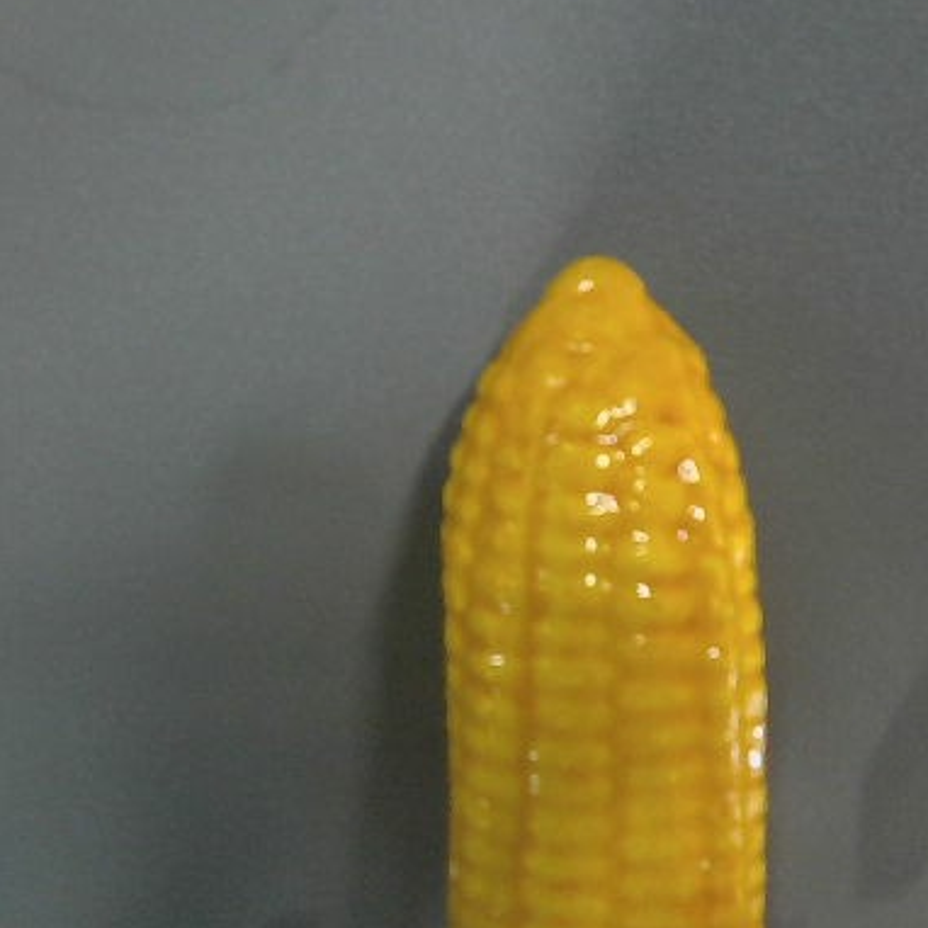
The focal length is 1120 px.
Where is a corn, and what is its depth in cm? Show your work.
Pixel: (606, 657)
Opposite edges: (446, 619), (759, 612)
Size in pixels = √((759 - 446)² + (619 - 612)²) = 313 px
Physical size ≈ 3.6 cm
Depth = focal length × physical size / size in pixels = 1120 × 3.6 / 313 = 12.9 cm
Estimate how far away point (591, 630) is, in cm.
12.1
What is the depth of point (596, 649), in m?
0.121
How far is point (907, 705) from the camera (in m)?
0.161
